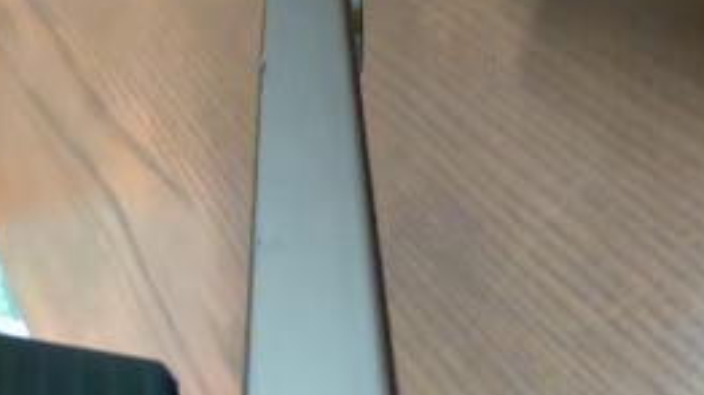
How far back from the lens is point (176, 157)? Roughly 366 mm
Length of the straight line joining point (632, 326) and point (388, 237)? Roughly 82 mm
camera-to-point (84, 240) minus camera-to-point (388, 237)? Roughly 253 mm
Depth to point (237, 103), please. Roughly 314 mm
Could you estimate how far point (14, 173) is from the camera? Roughly 628 mm
